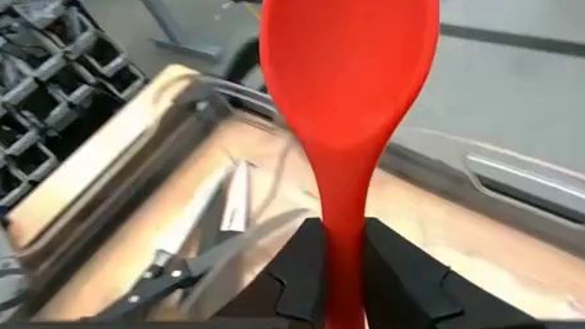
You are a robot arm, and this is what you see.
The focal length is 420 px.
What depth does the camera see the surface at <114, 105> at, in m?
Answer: About 2.015 m
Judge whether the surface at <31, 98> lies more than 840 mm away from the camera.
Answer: Yes
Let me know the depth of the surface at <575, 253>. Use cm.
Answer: About 26.0 cm
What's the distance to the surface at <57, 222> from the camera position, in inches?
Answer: About 17.7 in
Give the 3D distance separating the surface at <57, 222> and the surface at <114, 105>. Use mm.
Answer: About 1716 mm
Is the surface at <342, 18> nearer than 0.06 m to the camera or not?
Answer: No
